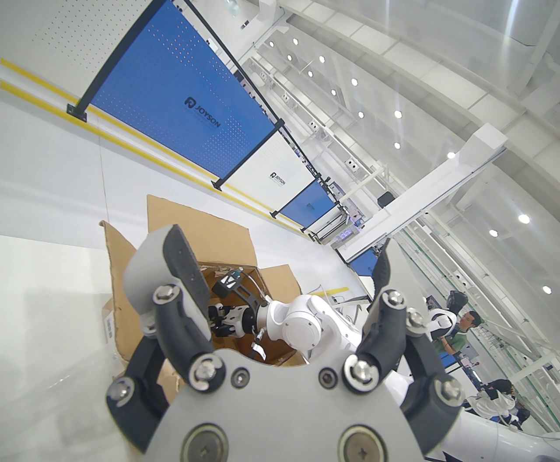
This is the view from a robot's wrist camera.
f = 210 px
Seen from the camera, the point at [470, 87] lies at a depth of 585 cm.
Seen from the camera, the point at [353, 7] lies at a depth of 702 cm.
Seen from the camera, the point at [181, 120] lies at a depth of 190 cm.
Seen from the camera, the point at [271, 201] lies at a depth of 363 cm.
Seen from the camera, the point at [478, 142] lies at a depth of 539 cm.
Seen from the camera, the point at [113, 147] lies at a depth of 158 cm.
